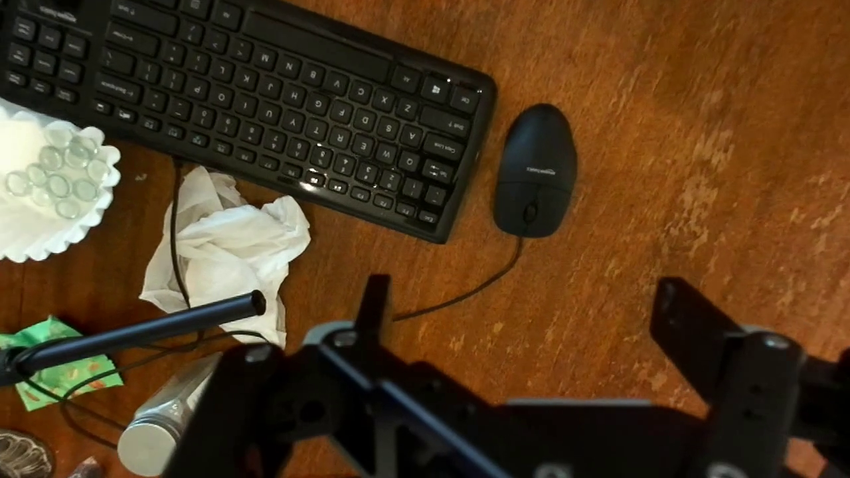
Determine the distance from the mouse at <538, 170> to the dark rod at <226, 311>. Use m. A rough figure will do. roughly 0.26 meters
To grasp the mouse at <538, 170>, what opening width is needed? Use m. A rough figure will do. It's about 0.06 meters across.
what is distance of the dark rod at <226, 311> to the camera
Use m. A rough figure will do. The dark rod at <226, 311> sits about 0.37 meters away.
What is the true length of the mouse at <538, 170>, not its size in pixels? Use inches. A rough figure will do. Somewhere around 4 inches.
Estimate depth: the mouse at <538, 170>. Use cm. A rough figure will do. I'd estimate 37 centimeters.
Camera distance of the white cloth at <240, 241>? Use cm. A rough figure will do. Close to 40 centimeters.
